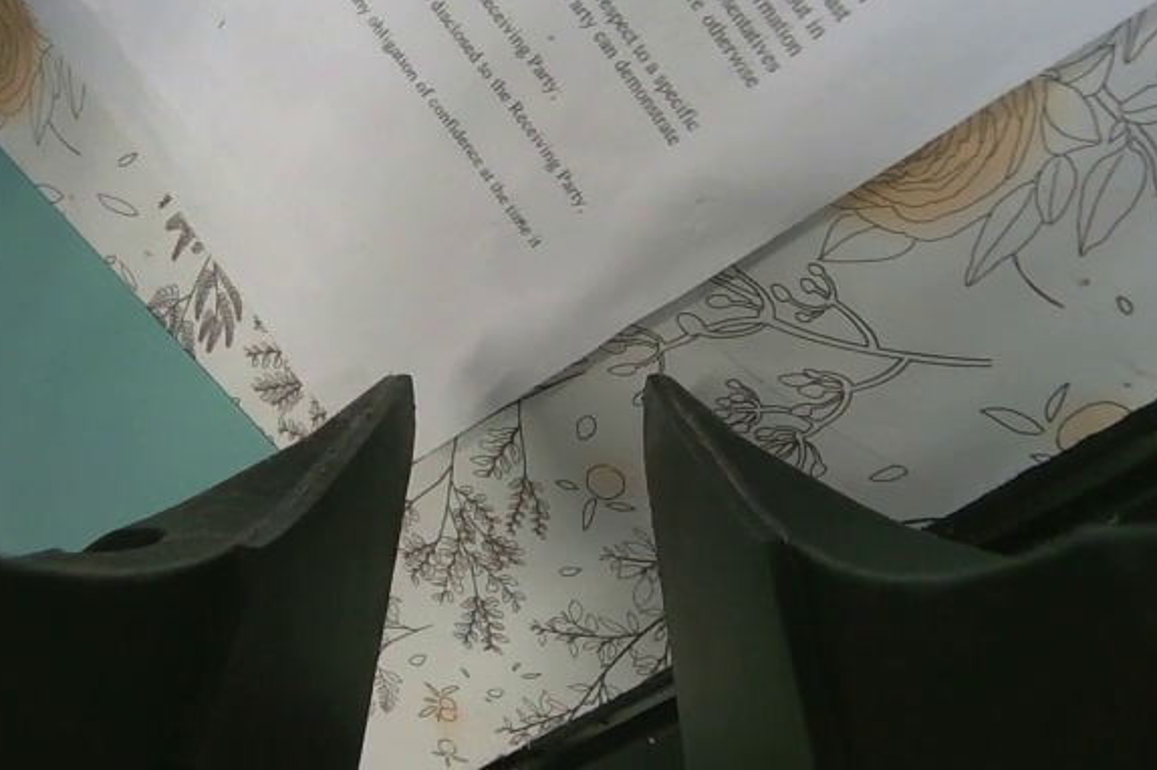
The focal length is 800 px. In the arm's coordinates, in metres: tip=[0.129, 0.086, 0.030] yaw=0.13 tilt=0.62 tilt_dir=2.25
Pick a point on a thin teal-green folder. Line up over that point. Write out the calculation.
Thin teal-green folder: at (53, 418)
Going straight down, the gripper lands at: (563, 353)
Gap right in the picture ≈ -0.164 m
Gap up in the picture ≈ -0.050 m
Picture right, in the arm's axes = (cos(yaw), sin(yaw)) = (cos(0.13), sin(0.13)) = (0.992, 0.130)
Picture up, in the arm's axes = (-sin(yaw), cos(yaw)) = (-0.130, 0.992)
Move = gap right × picture right + gap up × picture up = -0.164 × (0.992, 0.130) + (-0.050) × (-0.130, 0.992) = (-0.156, -0.071) m
New position = tip + move = (0.129, 0.086) + (-0.156, -0.071) = (-0.027, 0.015) m
Length of the move = √((-0.156)² + (-0.071)²) = 0.171 m
Lined up already (within 0.02 m)? 0.171 ≥ 0.02, so no
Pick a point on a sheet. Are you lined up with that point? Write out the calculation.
Sheet: at (545, 55)
Going straight down, the gripper lands at: (563, 353)
Gap right in the picture ≈ -0.004 m
Gap up in the picture ≈ 0.060 m
Picture right, in the arm's axes = (cos(yaw), sin(yaw)) = (cos(0.13), sin(0.13)) = (0.992, 0.130)
Picture up, in the arm's axes = (-sin(yaw), cos(yaw)) = (-0.130, 0.992)
Move = gap right × picture right + gap up × picture up = -0.004 × (0.992, 0.130) + 0.060 × (-0.130, 0.992) = (-0.012, 0.059) m
New position = tip + move = (0.129, 0.086) + (-0.012, 0.059) = (0.117, 0.145) m
Length of the move = √((-0.012)² + 0.059²) = 0.060 m
Lined up (within 0.02 m)? 0.060 ≥ 0.02, so no
